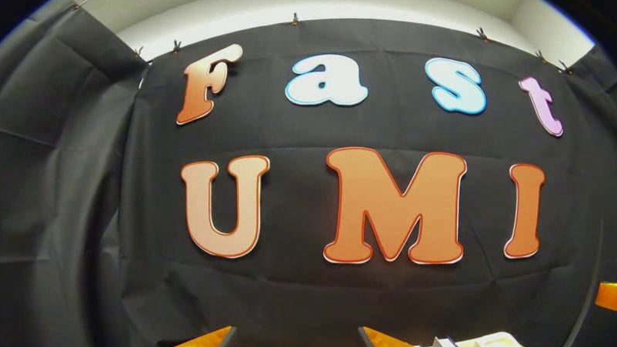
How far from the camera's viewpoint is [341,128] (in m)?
0.669

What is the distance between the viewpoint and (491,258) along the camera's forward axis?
0.521 m

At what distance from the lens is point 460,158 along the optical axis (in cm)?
58.6

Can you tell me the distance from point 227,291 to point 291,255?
24.7 centimetres

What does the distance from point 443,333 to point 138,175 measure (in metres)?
1.162

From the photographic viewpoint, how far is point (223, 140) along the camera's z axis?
2.293 ft

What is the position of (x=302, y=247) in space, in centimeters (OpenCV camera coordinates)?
(-1.4, 21.6, 60.9)

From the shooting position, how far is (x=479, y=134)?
605 millimetres

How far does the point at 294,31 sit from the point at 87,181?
91.1cm

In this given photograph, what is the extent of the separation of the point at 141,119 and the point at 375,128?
79.1 cm

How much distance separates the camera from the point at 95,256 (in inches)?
19.83

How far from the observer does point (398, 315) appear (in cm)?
55.9

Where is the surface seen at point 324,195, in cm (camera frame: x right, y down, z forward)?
(4.1, 6.4, 62.7)

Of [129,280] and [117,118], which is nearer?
[129,280]

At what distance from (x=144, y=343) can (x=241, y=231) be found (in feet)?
1.779

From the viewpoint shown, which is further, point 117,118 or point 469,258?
point 117,118

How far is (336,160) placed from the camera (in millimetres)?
633

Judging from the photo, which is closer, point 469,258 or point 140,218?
point 469,258

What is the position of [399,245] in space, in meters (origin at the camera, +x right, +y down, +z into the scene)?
(0.234, 0.196, 0.568)

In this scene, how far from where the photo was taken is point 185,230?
2.192ft

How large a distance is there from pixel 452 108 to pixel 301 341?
931 millimetres
